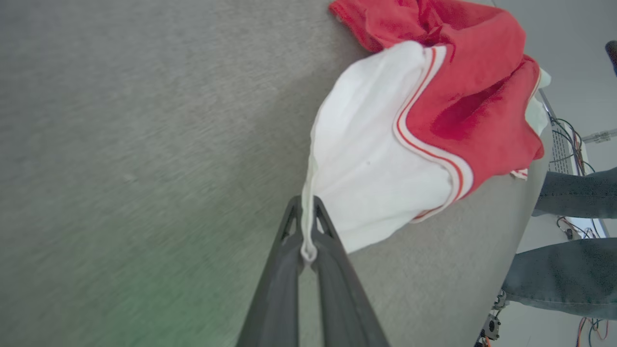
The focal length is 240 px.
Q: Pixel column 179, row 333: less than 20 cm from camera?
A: yep
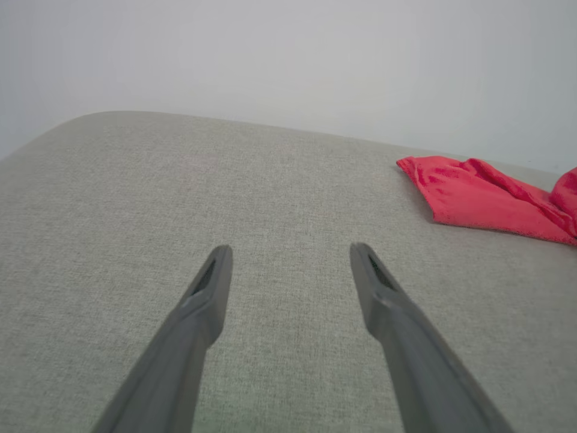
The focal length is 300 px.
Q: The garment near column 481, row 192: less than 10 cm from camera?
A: nope
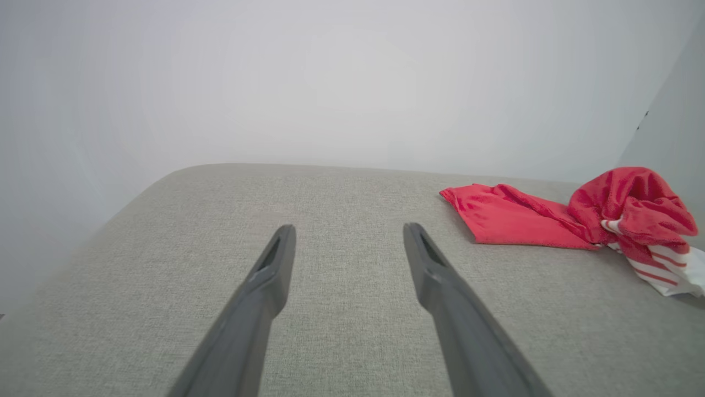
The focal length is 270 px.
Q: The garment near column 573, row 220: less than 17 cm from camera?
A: nope
